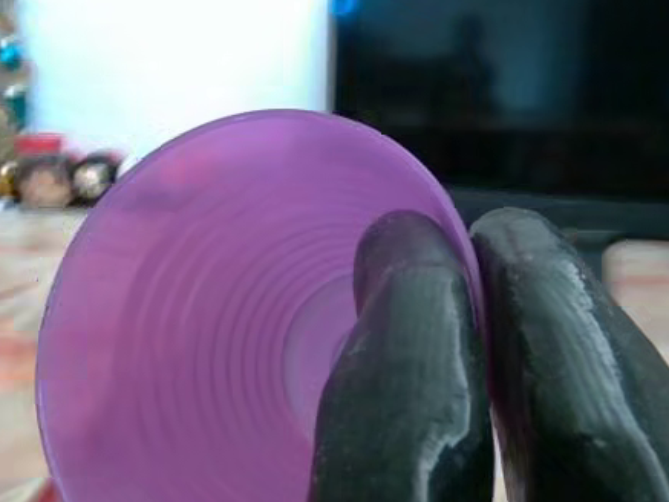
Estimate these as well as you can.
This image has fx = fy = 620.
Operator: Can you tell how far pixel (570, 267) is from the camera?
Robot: ~70 mm.
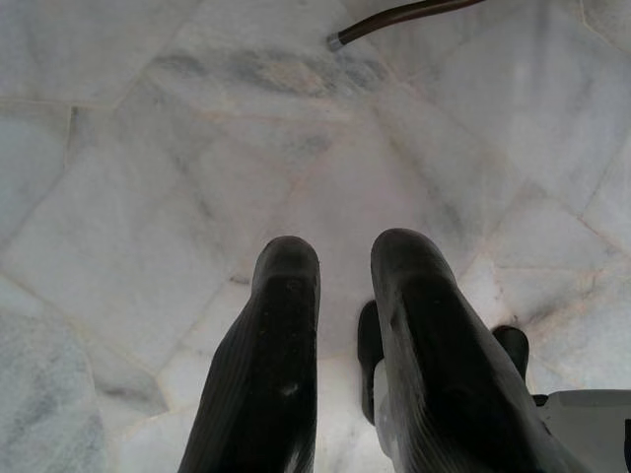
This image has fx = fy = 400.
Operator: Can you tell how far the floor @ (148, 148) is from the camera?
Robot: ~652 mm.
